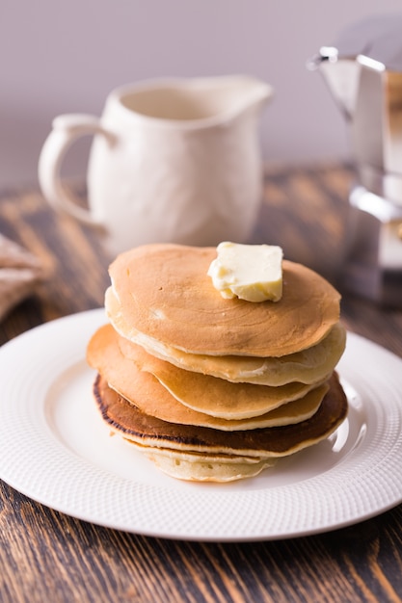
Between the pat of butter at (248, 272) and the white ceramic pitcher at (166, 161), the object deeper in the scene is the white ceramic pitcher.
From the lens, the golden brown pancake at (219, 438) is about 556 millimeters away.
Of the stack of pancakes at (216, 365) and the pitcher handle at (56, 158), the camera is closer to the stack of pancakes.
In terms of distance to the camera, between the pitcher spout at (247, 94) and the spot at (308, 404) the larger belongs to the pitcher spout at (247, 94).
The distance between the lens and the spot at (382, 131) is 692 millimeters.
